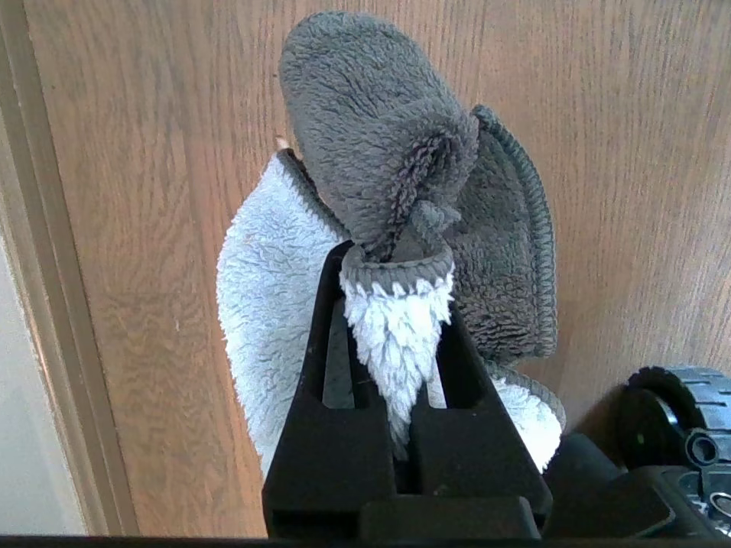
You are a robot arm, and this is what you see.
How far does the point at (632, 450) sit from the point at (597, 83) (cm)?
Looks like 35.9 cm.
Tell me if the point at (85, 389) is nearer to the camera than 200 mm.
no
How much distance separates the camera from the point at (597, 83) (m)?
Somewhere near 0.438 m.
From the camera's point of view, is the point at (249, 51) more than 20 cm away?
yes
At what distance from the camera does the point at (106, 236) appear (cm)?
Close to 45.9 cm.
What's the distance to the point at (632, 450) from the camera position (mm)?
Approximately 519 mm.
